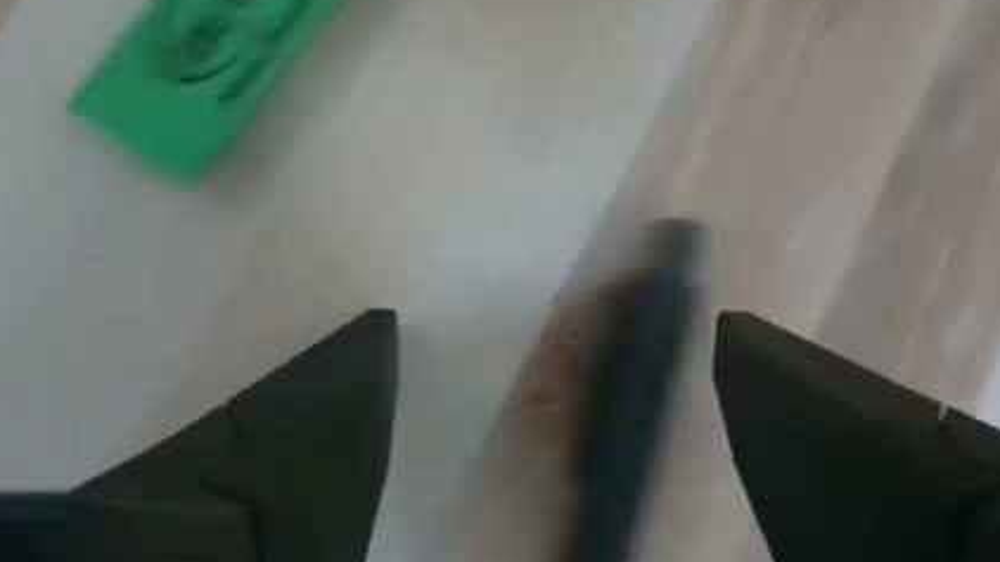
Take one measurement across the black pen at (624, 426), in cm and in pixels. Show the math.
True size ≈ 1.3 cm
Edge pixels: (586, 416), (662, 436)
Size in pixels = √((662 - 586)² + (436 - 416)²) = 79 px
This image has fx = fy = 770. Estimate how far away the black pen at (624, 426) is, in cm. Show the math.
Depth = focal length × true size / size in pixels = 770 × 1.3 / 79 = 12.7 cm
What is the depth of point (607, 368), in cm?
12.2
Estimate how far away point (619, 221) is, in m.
0.12
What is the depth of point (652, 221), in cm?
12.5
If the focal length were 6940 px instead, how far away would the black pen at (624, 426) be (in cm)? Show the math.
Depth = focal length × true size / size in pixels = 6940 × 1.3 / 79 = 114.2 cm
